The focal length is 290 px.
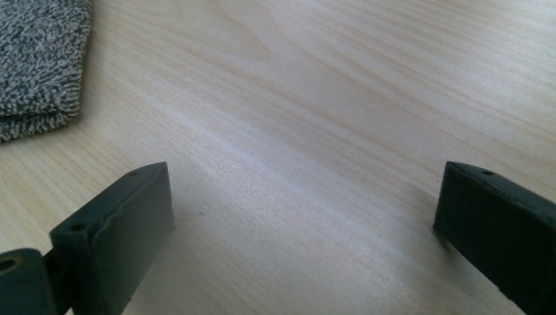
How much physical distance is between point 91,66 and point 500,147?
18.5 centimetres

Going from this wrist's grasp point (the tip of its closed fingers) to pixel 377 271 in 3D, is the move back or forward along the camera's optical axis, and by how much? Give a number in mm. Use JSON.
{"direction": "back", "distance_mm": 18}

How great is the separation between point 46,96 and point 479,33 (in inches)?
7.80

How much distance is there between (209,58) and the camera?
137 millimetres

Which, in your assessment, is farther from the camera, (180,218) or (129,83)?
(129,83)

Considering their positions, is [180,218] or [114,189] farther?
[180,218]

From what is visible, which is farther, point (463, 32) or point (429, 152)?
point (463, 32)

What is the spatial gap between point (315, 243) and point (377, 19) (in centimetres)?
11.9

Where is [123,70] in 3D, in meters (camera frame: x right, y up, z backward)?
(-0.073, 0.041, -0.135)

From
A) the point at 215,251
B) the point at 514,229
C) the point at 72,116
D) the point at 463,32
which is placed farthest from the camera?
the point at 463,32

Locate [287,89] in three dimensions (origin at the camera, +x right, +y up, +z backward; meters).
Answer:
(0.005, 0.030, -0.128)

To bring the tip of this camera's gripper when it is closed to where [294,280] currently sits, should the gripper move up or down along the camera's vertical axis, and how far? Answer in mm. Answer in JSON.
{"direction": "down", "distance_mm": 34}

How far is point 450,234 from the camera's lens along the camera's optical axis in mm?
82

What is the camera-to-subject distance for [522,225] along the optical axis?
6.1 cm

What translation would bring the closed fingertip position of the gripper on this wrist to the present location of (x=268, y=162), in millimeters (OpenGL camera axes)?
(-13, 5, 0)

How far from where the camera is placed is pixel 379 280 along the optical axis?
0.305 feet

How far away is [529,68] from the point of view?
13.1 centimetres

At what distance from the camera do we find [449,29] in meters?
0.143

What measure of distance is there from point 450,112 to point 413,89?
0.018m

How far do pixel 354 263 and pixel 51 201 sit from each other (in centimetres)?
11.3

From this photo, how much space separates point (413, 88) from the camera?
12.7 centimetres

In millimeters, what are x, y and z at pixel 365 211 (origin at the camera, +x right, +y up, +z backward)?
(32, -20, -103)

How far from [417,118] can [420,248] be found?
5.4cm

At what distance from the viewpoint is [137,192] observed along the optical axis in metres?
0.067

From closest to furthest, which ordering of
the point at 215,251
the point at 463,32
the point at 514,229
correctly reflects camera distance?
the point at 514,229 < the point at 215,251 < the point at 463,32

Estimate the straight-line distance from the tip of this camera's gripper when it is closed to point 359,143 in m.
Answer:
0.027

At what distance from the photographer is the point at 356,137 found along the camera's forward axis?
117 mm
